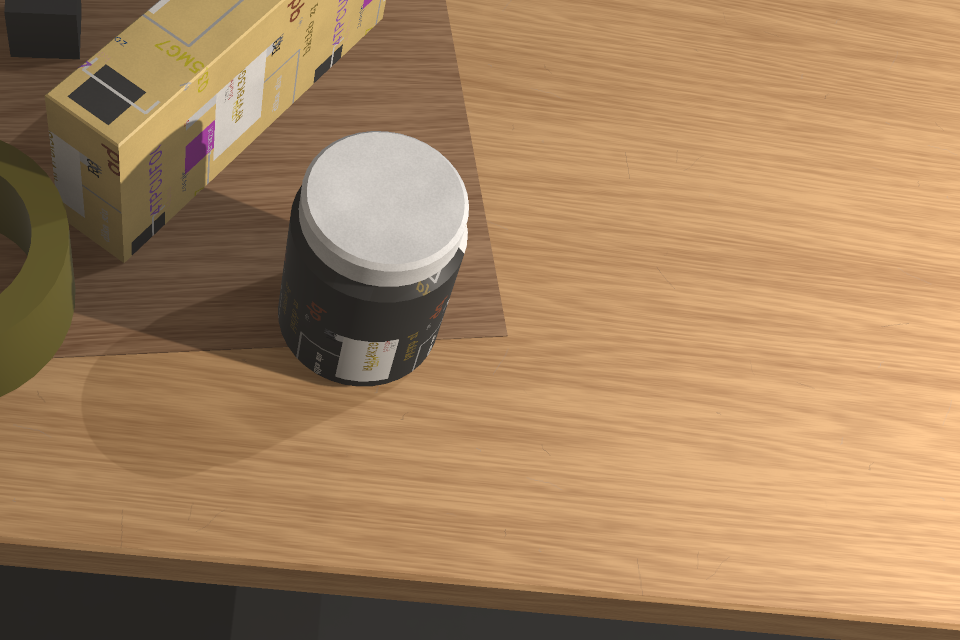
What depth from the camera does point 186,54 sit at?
57.3cm

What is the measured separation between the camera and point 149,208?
0.606 m

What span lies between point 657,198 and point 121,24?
0.268m

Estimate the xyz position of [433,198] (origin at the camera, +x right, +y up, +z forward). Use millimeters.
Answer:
(-18, 46, 547)

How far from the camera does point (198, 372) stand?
600 mm

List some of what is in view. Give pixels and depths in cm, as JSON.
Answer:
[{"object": "cube", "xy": [44, 28], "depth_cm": 64.6}]

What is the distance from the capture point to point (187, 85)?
566 mm

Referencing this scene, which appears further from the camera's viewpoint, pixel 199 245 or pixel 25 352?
pixel 199 245

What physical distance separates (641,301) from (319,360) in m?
0.158

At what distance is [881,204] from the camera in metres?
0.715

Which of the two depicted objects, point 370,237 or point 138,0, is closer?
point 370,237

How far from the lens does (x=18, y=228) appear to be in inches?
23.55

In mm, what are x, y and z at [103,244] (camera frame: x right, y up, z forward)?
(-161, 32, 616)

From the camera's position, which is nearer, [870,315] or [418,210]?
[418,210]

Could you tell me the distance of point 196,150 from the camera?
612 mm

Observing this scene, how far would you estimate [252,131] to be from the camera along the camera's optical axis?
65.4cm

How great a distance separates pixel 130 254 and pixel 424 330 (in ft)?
0.450

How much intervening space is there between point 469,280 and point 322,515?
13.2 centimetres
